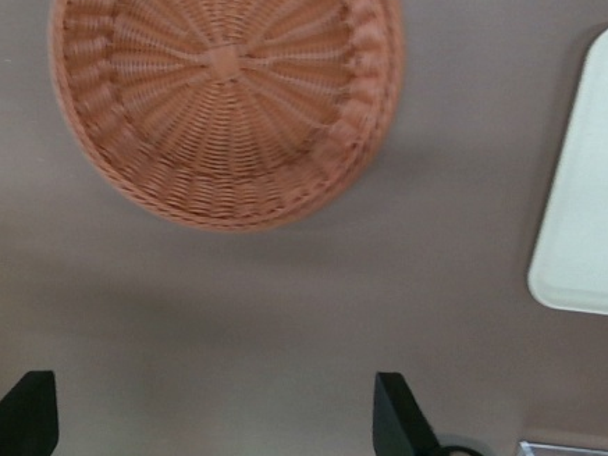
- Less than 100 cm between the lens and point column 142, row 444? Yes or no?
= yes
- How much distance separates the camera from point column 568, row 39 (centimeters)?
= 46.7
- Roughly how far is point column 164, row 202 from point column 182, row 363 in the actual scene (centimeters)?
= 21.1
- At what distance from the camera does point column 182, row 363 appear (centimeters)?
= 60.0
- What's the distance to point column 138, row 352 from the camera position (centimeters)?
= 59.8
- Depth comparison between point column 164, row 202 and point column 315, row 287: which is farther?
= point column 315, row 287
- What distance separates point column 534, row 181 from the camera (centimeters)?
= 51.1
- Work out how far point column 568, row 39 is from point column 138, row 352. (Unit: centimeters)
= 52.3
